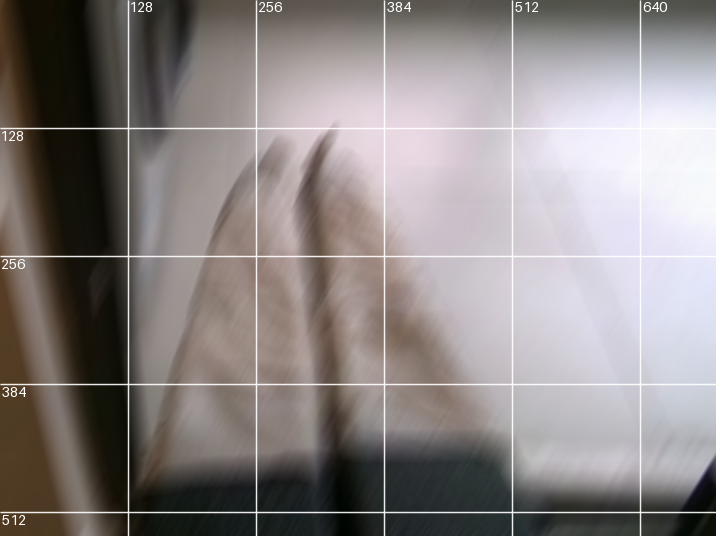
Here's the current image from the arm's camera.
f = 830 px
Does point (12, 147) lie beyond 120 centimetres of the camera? no
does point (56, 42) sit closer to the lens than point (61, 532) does yes
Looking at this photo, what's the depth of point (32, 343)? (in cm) 62.6
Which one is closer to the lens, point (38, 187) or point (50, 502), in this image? point (38, 187)
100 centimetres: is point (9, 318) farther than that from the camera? no
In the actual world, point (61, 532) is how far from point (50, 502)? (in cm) 5.5
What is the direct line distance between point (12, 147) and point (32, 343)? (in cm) 15.8
